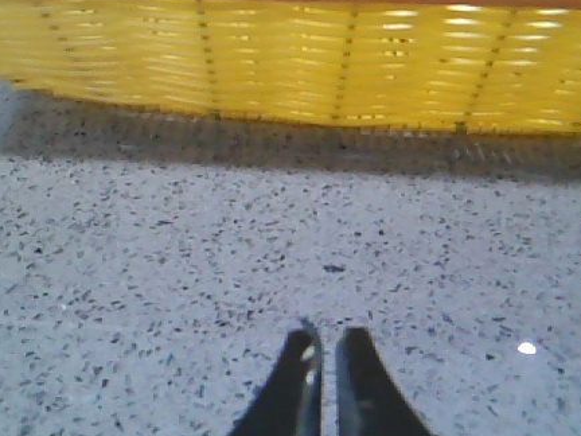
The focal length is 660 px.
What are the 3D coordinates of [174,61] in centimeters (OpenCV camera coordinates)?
(-3.7, -5.0, 21.2)

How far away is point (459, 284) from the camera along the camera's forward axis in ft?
0.616

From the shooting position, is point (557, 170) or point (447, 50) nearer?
point (447, 50)

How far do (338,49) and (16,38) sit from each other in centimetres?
9.9

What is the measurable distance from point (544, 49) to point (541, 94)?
25mm

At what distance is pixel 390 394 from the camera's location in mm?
89

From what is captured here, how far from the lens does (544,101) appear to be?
21.9 cm

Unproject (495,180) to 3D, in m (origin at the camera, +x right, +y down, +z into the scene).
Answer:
(0.072, -0.013, 0.226)

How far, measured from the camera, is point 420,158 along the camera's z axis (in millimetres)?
236

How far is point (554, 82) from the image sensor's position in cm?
20.8

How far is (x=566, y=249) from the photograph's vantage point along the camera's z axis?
0.658 feet

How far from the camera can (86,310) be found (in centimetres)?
17.8

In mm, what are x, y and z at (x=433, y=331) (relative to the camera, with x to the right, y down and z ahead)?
(38, 30, 174)

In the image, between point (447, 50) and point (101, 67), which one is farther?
point (101, 67)

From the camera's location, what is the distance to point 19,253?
7.64 inches

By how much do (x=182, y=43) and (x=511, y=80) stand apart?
4.15 inches

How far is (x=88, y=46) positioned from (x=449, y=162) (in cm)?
12.8

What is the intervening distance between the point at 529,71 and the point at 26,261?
0.161m

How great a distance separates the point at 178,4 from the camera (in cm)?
18.6

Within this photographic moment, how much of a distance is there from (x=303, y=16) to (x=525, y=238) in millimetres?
96

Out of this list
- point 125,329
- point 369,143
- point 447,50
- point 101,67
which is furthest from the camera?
point 369,143

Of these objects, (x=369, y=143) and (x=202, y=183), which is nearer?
(x=202, y=183)

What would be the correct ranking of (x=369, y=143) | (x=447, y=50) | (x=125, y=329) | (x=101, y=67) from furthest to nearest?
(x=369, y=143) > (x=101, y=67) > (x=447, y=50) > (x=125, y=329)
